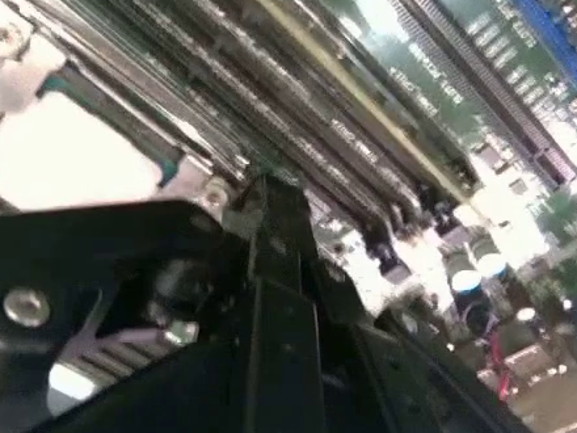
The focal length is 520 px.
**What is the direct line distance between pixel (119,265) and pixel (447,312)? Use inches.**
5.3

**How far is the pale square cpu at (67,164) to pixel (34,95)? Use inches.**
0.8

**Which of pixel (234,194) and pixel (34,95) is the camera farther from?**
pixel (234,194)

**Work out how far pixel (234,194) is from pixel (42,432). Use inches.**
4.1

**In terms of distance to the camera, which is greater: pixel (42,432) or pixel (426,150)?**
pixel (426,150)

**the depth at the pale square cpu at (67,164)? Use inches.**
5.7

